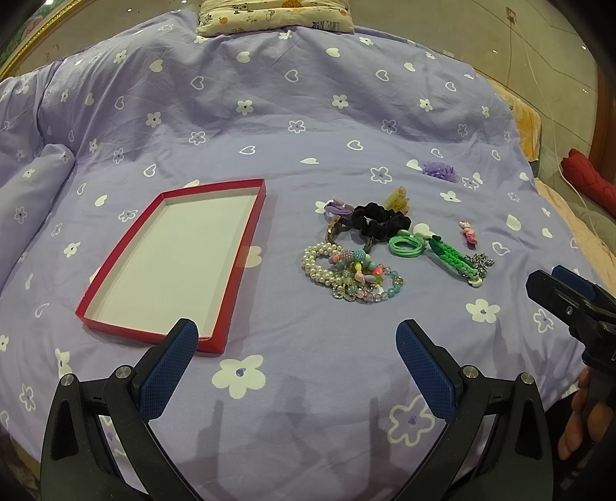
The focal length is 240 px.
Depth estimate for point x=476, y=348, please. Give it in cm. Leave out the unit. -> 15.9
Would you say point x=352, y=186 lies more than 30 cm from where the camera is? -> Yes
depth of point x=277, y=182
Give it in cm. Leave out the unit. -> 41.1
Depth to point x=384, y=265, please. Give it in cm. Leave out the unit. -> 26.7
